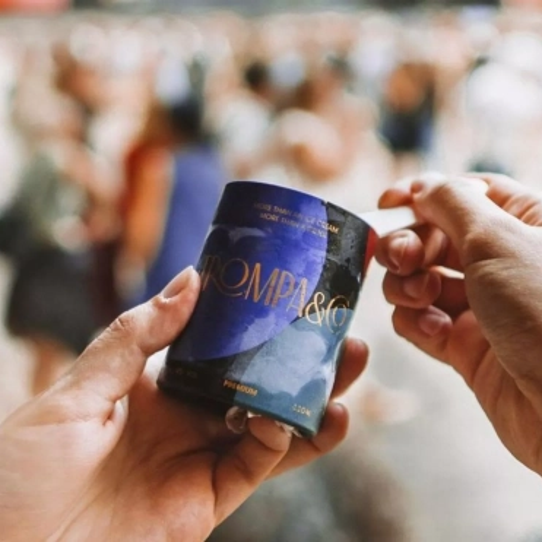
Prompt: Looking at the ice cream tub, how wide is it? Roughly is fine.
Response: around 53 millimeters

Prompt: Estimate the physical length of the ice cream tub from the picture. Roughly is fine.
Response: around 77 millimeters

